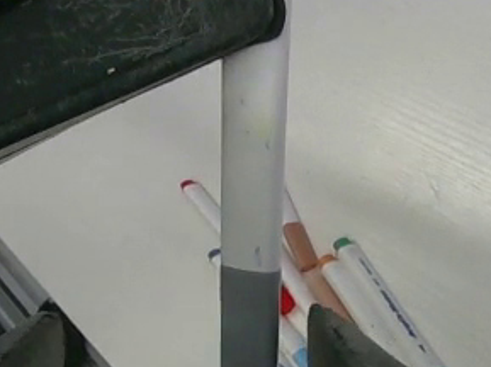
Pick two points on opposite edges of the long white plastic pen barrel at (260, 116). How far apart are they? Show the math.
Real size ≈ 1.2 cm
Edge pixels: (223, 116), (284, 117)
Size in the image = sqrt((284 - 223)^2 + (117 - 116)^2) = 61 px
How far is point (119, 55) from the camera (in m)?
0.116
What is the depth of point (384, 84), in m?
0.400
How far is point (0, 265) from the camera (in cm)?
58.9
